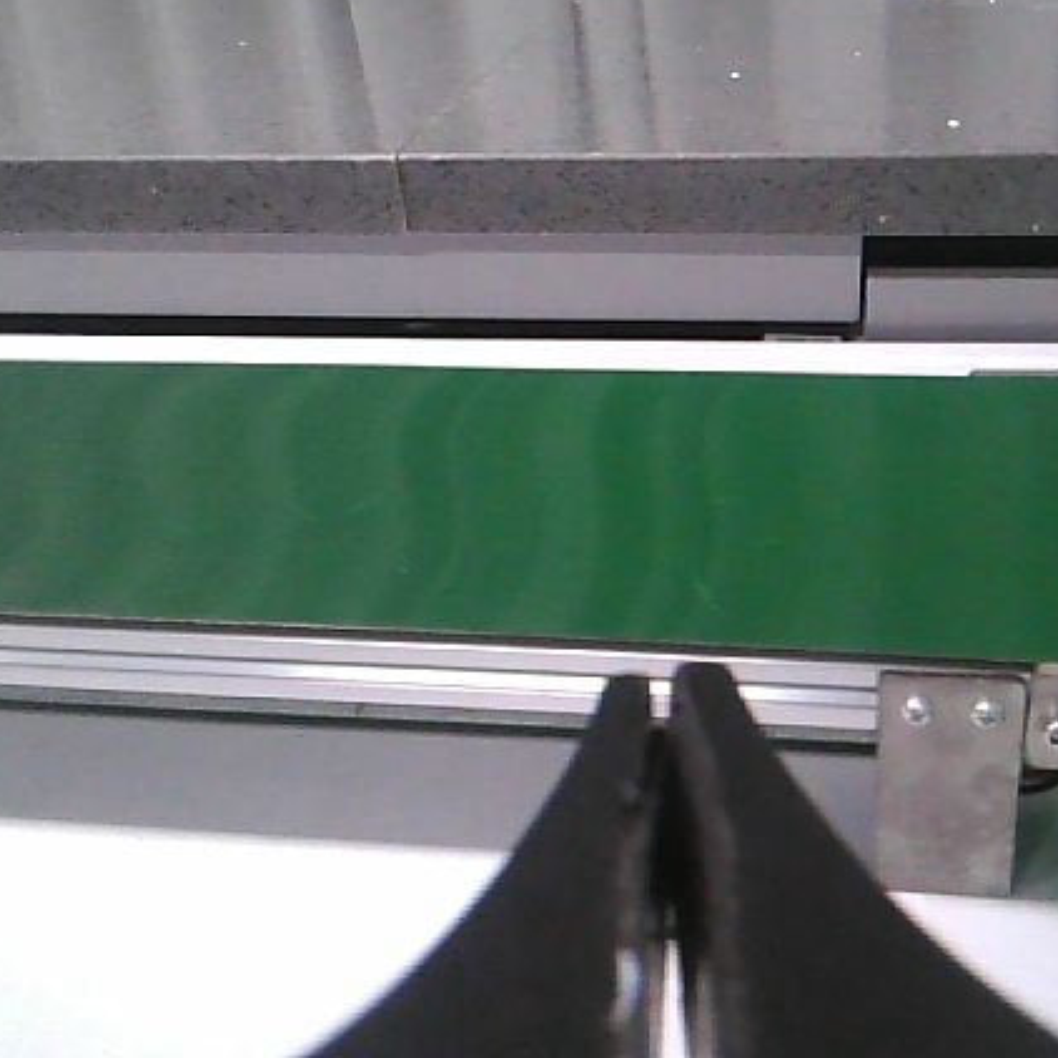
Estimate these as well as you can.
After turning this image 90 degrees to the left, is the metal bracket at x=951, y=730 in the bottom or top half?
Top
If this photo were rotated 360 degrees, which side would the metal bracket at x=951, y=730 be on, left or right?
Right
